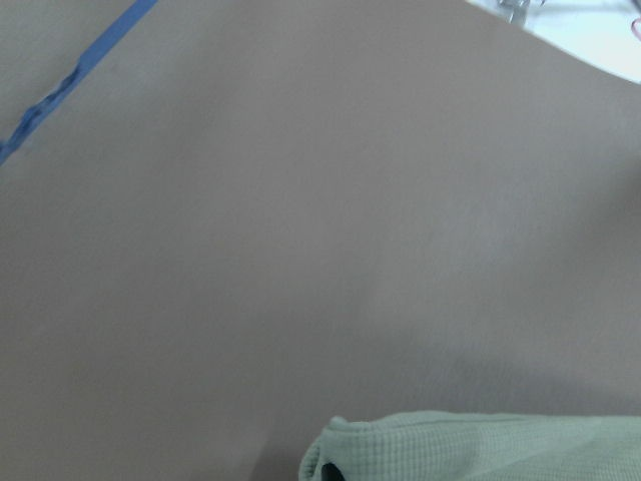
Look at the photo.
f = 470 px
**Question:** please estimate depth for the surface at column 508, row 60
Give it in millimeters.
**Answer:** 324 mm

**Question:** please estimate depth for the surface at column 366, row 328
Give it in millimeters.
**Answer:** 220 mm

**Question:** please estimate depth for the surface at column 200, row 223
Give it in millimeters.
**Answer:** 223 mm

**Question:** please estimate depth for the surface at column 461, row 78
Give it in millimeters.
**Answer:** 306 mm

